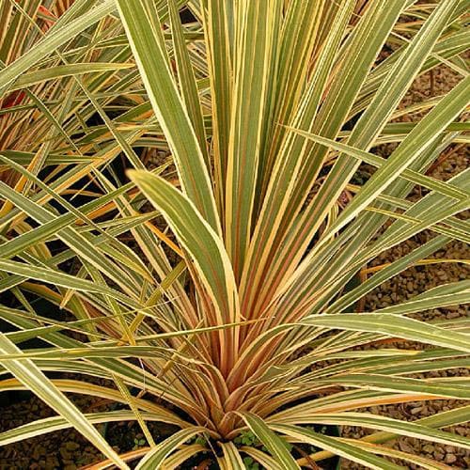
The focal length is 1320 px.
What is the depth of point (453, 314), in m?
2.053
